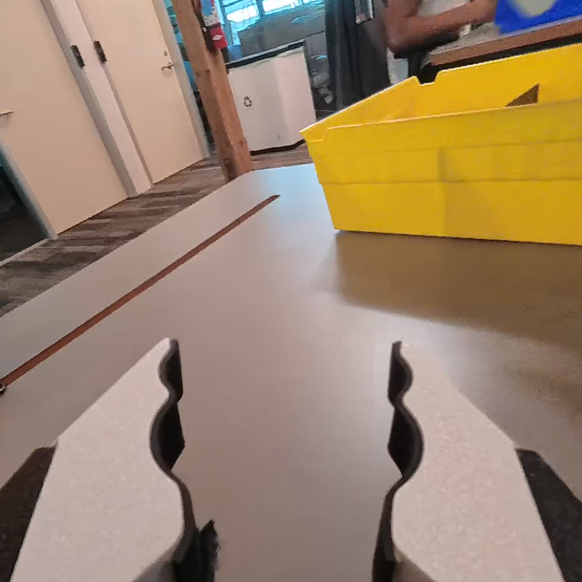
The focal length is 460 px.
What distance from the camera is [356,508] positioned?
0.195 meters

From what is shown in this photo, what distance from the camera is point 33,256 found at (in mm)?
3653

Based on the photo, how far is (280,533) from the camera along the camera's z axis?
0.192 meters

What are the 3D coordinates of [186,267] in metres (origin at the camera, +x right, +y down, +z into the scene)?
(-0.122, -0.019, 0.550)

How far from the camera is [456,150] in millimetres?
388

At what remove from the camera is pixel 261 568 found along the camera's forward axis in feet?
0.582

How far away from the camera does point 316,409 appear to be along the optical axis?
0.266m

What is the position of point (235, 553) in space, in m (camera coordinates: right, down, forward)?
(-0.026, 0.120, 0.187)

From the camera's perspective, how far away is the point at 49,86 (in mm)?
4127

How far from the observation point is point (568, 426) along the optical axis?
21.2cm

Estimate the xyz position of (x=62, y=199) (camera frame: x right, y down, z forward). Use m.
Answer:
(-1.956, -0.702, 4.162)

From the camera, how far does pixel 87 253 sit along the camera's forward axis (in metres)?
3.349

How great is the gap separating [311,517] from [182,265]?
1.343 feet
